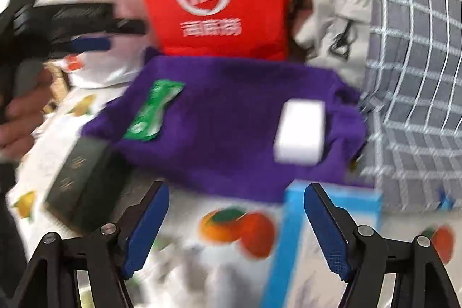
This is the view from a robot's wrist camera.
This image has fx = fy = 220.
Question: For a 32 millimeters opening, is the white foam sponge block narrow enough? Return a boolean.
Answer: False

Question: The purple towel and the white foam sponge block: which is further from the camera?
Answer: The purple towel

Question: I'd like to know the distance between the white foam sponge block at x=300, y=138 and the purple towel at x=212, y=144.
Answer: 110 millimeters

